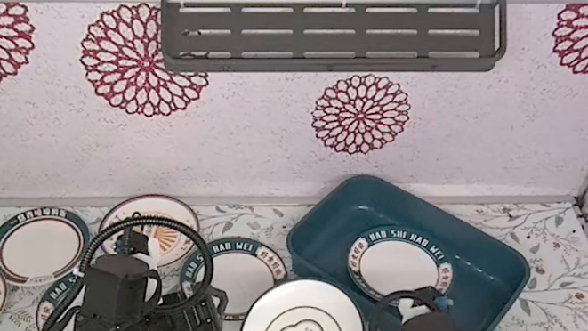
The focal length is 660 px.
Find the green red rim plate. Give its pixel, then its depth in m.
(31, 246), 1.170 m
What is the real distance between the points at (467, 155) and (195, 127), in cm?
50.9
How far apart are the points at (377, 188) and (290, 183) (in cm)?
17.6
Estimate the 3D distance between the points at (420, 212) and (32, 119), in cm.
69.5
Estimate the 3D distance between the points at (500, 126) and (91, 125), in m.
0.722
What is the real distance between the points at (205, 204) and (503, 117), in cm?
55.7
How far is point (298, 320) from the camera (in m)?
0.934
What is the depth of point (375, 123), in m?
1.177
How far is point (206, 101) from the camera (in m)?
1.132
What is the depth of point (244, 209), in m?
1.238
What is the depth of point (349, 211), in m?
1.214
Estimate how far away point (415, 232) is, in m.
1.174
